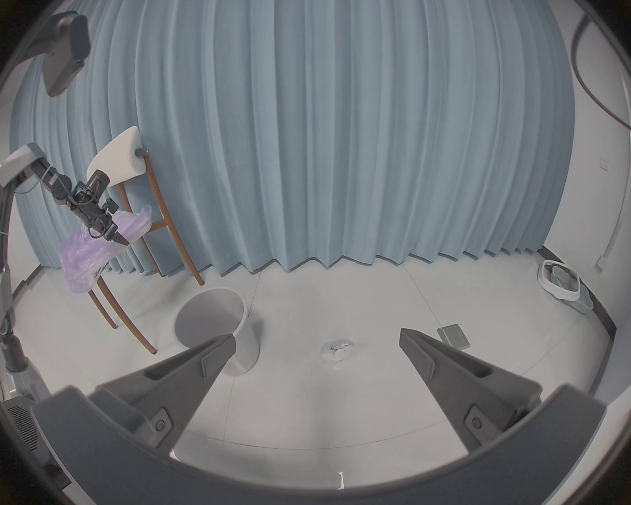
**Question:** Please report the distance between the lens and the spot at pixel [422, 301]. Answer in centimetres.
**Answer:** Approximately 70.6 cm

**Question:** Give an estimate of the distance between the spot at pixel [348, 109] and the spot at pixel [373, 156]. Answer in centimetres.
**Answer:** Approximately 20.4 cm

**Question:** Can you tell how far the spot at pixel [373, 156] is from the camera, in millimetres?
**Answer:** Approximately 619 mm

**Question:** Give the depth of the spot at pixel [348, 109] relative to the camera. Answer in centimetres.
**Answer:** Approximately 53.3 cm

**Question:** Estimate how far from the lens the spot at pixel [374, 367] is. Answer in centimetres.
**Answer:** Approximately 50.8 cm

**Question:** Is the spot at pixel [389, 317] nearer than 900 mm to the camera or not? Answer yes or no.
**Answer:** Yes

